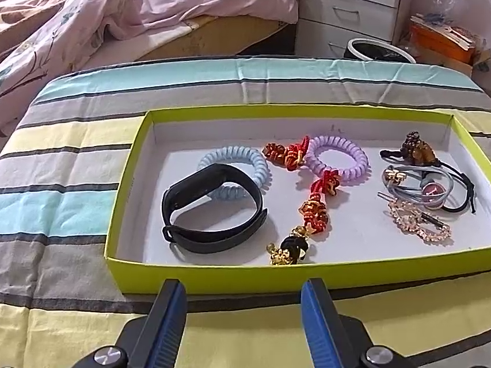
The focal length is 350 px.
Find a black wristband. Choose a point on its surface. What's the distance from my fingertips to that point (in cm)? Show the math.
Where the fingertips would meet: pixel (246, 288), depth ≈ 13.1 cm
Black wristband: pixel (194, 187), depth ≈ 22.7 cm
Forward = object depth - fingertip depth = 22.7 - 13.1 = 9.6 cm
Right of the fingertips ≈ -3.4 cm
Down from the fingertips ≈ -4.1 cm
Straight-line distance = √(forward² + right² + down²) = √(9.6² + (-3.4)² + (-4.1)²) = 11.0 cm
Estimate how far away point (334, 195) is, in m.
0.249
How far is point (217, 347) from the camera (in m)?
0.176
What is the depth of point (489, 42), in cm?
123.2
